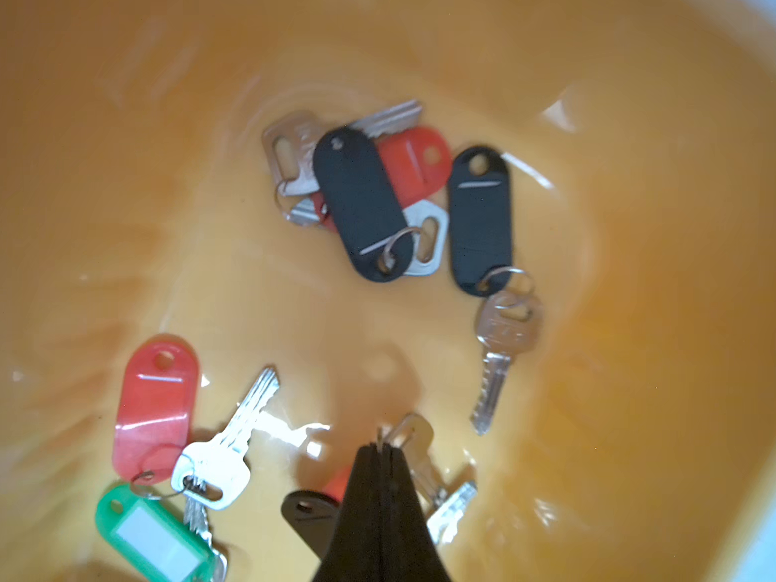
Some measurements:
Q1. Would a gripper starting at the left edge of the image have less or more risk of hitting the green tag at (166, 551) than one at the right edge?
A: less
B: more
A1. B: more

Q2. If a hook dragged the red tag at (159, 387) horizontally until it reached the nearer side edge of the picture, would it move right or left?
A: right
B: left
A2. B: left

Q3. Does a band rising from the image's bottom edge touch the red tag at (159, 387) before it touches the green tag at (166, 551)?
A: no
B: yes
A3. A: no

